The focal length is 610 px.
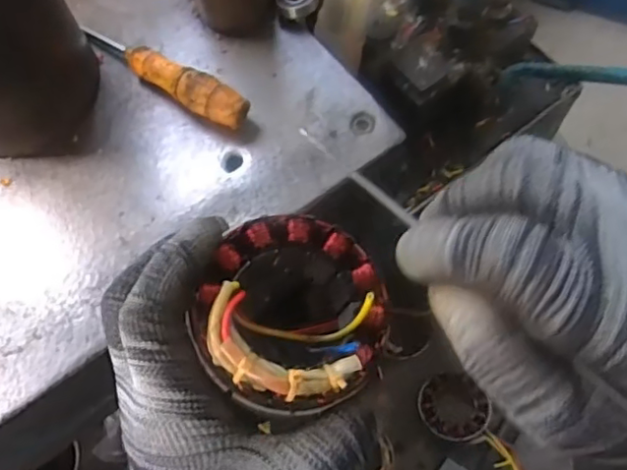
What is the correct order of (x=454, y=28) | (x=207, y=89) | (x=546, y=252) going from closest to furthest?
(x=546, y=252), (x=207, y=89), (x=454, y=28)

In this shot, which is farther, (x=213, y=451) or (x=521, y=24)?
(x=521, y=24)

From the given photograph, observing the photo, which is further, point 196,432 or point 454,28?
point 454,28

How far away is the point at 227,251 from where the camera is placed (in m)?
0.260

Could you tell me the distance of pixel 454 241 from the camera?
192 mm

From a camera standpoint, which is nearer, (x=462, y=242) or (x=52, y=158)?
(x=462, y=242)

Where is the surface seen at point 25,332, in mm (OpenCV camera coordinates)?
(-197, 67, 416)

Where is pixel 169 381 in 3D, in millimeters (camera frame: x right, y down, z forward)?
(-54, 55, 230)

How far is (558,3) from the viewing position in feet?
3.249

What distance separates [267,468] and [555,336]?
4.72 inches

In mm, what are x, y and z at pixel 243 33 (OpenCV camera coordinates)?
(-58, -167, 504)

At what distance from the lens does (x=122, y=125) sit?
0.476 m

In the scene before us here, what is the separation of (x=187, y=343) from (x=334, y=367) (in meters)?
0.059

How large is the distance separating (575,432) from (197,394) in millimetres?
134

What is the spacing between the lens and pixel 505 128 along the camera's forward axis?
2.176 ft

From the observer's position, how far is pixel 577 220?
0.617 ft

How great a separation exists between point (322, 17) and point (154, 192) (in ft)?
0.805

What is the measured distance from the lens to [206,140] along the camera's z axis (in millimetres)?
469

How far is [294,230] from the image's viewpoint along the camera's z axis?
274 millimetres

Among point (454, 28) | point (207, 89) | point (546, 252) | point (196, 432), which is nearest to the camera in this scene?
point (546, 252)

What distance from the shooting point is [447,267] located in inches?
7.57

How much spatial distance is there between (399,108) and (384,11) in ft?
0.346

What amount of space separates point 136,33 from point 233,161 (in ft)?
0.484
